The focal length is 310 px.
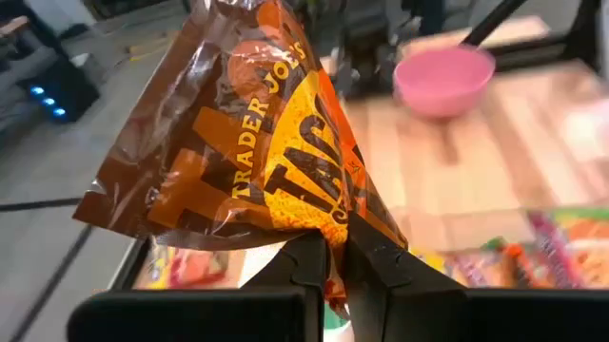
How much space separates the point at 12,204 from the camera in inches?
94.63

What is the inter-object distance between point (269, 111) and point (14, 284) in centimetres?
248.8

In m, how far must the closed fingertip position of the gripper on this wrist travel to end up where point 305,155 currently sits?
0.032

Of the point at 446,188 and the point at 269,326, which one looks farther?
the point at 446,188

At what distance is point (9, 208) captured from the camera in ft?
7.821

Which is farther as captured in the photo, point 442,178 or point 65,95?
point 65,95

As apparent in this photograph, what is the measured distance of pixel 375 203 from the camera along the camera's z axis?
0.398 feet

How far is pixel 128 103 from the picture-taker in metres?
3.184

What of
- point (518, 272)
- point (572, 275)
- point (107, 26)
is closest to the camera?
point (572, 275)

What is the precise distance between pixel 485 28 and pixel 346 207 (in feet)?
1.940

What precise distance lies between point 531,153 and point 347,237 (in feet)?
1.566

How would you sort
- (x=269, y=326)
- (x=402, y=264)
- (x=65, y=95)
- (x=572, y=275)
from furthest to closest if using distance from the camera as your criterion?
(x=65, y=95) → (x=572, y=275) → (x=402, y=264) → (x=269, y=326)

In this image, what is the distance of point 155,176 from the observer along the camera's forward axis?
92 millimetres

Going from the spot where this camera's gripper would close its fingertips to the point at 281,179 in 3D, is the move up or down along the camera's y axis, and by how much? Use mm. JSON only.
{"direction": "up", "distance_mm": 18}

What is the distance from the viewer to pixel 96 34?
500.1 cm

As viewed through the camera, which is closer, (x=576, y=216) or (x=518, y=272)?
(x=518, y=272)

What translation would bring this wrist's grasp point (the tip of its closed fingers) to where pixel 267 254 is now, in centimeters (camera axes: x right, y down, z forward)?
(-6.1, 8.8, 30.0)

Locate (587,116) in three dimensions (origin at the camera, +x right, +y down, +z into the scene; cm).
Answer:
(42.6, -8.7, 46.1)

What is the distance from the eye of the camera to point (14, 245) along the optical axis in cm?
204.2

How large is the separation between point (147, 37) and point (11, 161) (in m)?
2.511

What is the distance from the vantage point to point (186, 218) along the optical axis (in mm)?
92

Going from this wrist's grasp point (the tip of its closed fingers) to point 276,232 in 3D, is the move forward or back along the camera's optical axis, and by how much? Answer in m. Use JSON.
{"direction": "back", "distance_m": 0.020}

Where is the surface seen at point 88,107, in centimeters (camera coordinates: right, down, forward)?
(-240.3, -72.9, 335.1)

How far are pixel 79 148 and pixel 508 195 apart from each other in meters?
3.343

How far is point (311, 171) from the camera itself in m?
0.090

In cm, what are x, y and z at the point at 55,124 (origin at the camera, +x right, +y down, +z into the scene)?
(-269.8, -52.9, 327.4)

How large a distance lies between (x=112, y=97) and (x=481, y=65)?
3.867m
